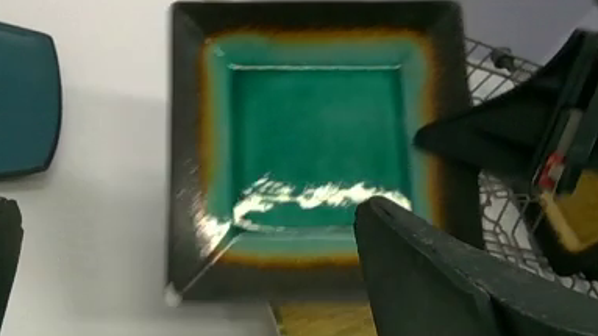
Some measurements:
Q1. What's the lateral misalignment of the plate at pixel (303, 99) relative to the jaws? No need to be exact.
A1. 7 centimeters to the right

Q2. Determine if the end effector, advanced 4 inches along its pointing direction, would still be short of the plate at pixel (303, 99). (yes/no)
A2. Yes

